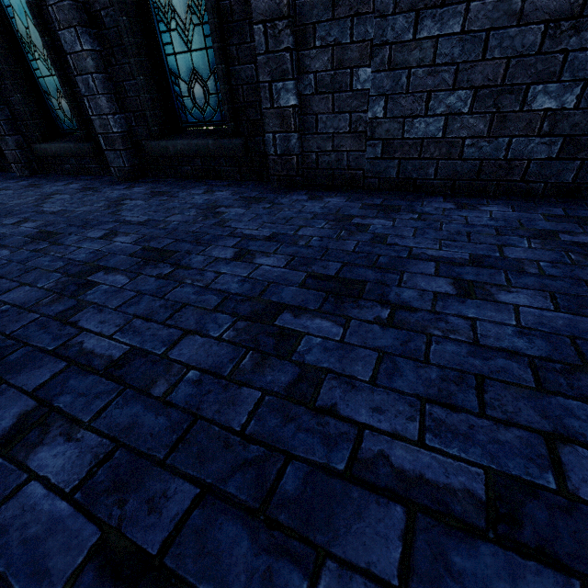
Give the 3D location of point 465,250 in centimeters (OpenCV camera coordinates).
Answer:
(118, -30, 203)

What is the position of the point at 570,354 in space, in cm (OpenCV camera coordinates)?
(114, 25, 121)

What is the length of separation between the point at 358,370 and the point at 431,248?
1.29 metres

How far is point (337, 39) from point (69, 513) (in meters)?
3.80

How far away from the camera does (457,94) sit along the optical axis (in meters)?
2.67

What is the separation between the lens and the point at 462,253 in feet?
6.56

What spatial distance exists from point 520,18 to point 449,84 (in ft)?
1.86

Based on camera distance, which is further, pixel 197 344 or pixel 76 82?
pixel 76 82

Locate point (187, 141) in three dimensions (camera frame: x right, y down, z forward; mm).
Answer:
(-1492, -2137, 4133)

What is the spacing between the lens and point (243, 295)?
1756 mm

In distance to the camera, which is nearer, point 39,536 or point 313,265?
point 39,536

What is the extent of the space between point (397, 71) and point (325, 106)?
75cm

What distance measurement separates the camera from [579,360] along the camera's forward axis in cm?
118

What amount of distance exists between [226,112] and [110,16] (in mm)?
1994

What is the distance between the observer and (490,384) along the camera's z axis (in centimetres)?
112

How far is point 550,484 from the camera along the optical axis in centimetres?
83

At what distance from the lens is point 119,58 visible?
4062mm

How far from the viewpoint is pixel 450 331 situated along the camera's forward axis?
1.38 m

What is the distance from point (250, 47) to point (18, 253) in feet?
10.5

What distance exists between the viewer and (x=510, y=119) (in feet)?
8.58

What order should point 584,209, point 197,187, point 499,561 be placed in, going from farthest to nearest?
point 197,187 → point 584,209 → point 499,561

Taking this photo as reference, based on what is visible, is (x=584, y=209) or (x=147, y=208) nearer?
(x=584, y=209)

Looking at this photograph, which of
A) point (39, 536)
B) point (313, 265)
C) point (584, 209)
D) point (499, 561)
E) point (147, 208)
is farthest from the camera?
point (147, 208)
